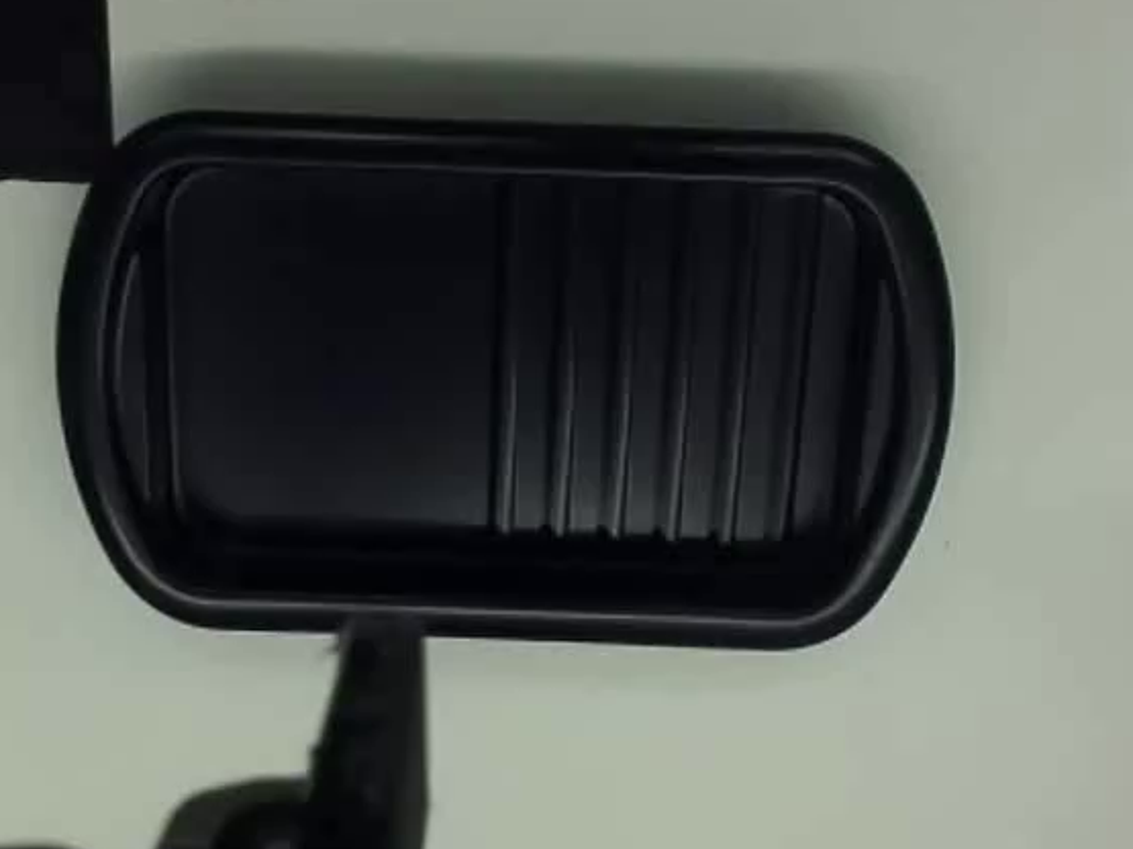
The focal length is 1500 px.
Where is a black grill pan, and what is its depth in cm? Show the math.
Pixel: (505, 390)
Opposite edges: (55, 364), (952, 397)
Apparent size = √((952 − 55)² + (397 − 364)²) = 898 px
Real size ≈ 26.4 cm
Distance from the camera = focal length × real size ÷ apparent size = 1500 × 26.4 ÷ 898 = 44.1 cm
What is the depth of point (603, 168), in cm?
43.3
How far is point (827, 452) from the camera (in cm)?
46.4
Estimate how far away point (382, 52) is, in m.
0.437
